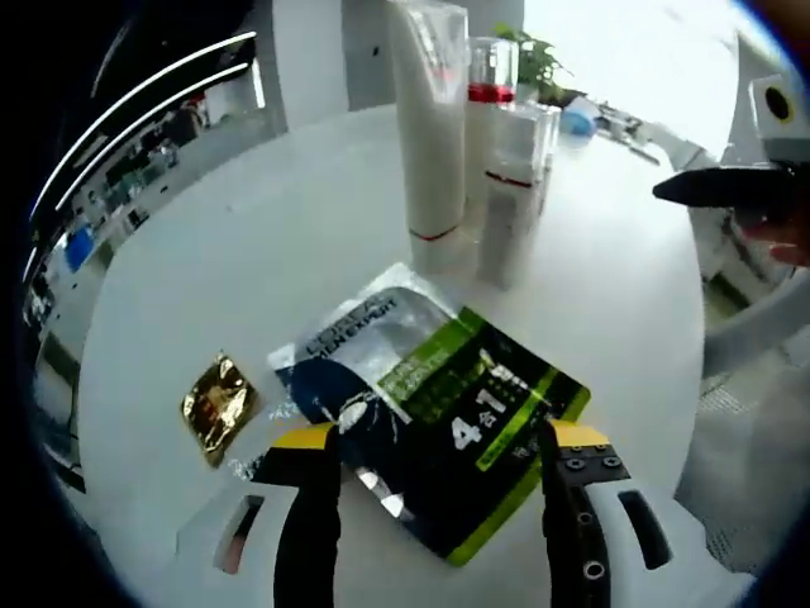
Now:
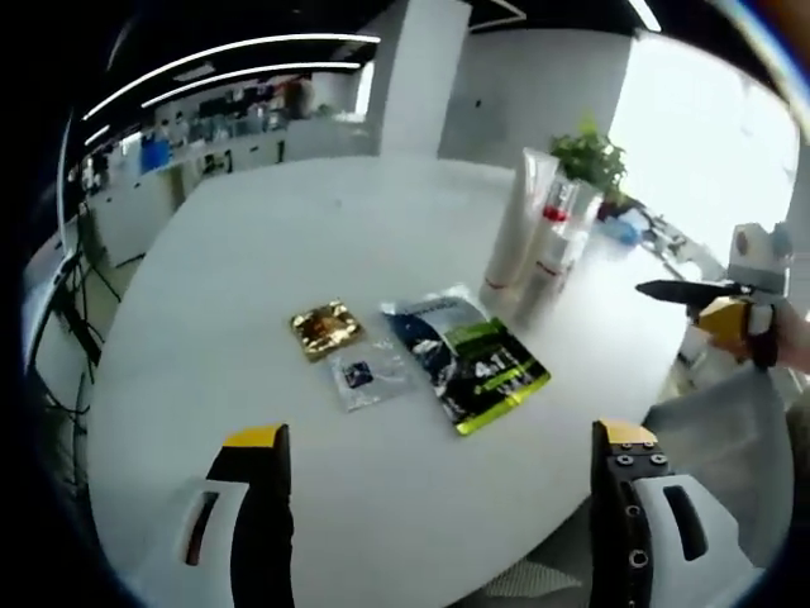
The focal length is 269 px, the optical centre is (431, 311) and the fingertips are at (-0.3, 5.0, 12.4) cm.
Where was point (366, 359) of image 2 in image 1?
[267, 445]
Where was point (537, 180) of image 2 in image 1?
[439, 45]
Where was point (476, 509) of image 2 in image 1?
out of view
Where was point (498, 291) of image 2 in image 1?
[438, 243]
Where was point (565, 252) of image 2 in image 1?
[534, 143]
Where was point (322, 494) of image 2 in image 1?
out of view
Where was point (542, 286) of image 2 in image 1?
[512, 212]
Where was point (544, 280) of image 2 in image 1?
[512, 199]
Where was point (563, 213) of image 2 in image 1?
[506, 89]
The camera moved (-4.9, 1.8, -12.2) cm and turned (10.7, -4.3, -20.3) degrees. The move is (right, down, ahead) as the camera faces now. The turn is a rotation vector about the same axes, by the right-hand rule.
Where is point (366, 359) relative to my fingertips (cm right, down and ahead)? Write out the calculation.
Match in image 1: (267, 445)
Lens distortion: too large to triangulate
Depth by eye ~ 23.6 cm
Right of the camera ~ -5.9 cm
Down from the camera ~ 4.3 cm
From the fingertips = (right, down, depth) - fingertips = (-5.9, 4.3, 23.6) - (-0.3, 5.0, 12.4) = (-5.6, -0.7, 11.2) cm
Between the fingers? no
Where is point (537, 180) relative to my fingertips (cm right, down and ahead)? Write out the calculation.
Match in image 1: (439, 45)
Lens distortion: too large to triangulate
Depth by eye ~ 22.3 cm
Right of the camera ~ 10.2 cm
Down from the camera ~ -12.7 cm
From the fingertips = (right, down, depth) - fingertips = (10.2, -12.7, 22.3) - (-0.3, 5.0, 12.4) = (10.5, -17.7, 9.9) cm
Between the fingers? no
